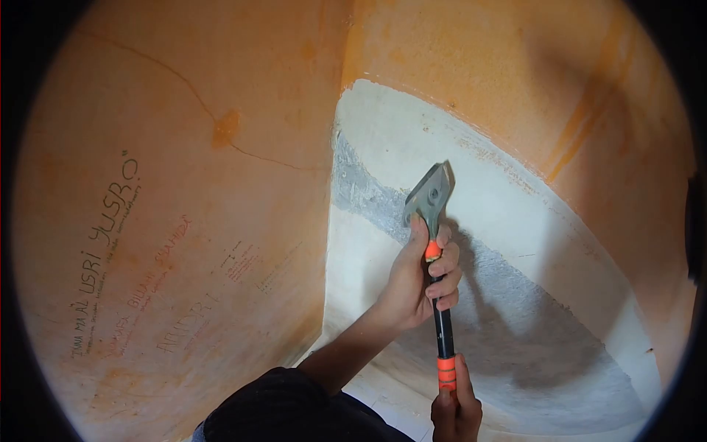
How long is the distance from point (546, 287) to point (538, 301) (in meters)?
0.035

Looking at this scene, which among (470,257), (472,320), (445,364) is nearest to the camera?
(445,364)

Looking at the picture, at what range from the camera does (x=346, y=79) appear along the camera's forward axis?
0.720ft

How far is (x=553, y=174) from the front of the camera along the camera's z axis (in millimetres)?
147

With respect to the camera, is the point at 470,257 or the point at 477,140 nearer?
the point at 477,140

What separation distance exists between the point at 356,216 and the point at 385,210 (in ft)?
0.234

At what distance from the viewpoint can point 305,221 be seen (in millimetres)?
374

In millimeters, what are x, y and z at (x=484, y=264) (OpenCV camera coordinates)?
(177, 51, 279)

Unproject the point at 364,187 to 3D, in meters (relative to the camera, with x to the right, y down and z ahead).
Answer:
(0.010, -0.061, 0.333)

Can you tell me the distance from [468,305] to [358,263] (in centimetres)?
26.8

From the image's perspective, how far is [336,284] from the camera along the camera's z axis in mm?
714

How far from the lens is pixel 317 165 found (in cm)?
30.1

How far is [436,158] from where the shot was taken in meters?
0.227

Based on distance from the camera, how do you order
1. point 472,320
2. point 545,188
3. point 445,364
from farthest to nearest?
point 472,320, point 445,364, point 545,188

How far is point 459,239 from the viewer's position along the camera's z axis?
0.282 meters

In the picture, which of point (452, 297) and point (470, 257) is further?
point (470, 257)

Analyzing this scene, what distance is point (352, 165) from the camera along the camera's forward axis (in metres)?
0.317

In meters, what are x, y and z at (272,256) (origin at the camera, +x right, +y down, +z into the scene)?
(-0.142, 0.047, 0.357)

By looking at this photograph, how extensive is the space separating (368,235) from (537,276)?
0.294 metres

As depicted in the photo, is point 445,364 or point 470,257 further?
point 470,257

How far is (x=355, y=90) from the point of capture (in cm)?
22.6

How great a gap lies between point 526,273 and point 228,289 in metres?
0.420

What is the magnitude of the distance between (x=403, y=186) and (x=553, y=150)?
0.620 feet
